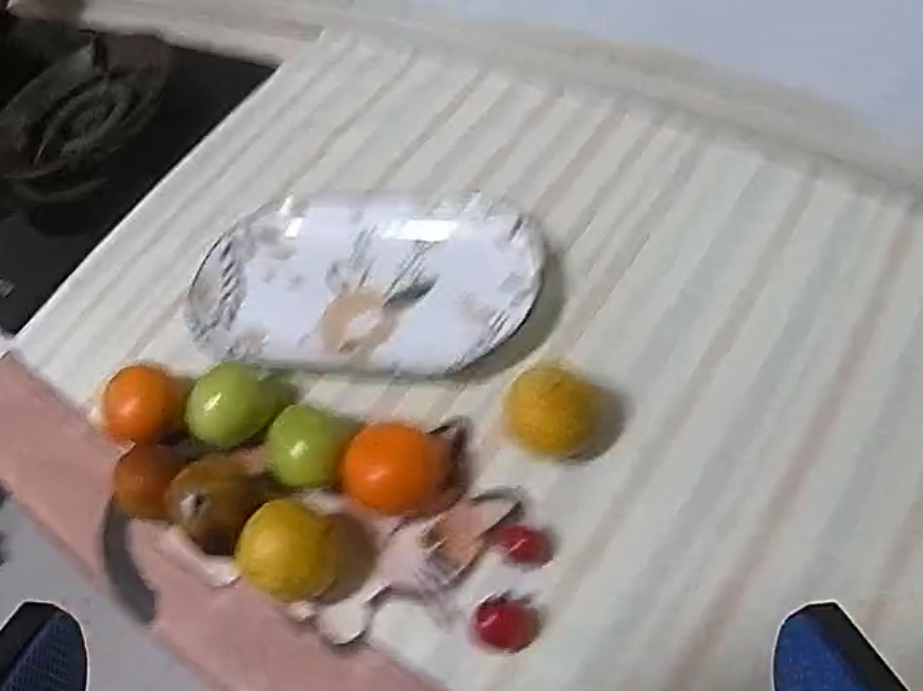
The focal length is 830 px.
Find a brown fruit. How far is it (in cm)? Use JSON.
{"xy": [214, 499], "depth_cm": 49.9}
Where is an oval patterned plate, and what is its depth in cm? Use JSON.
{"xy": [334, 280], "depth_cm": 64.2}
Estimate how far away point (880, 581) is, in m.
0.42
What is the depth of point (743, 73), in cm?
58.9
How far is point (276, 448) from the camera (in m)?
0.53
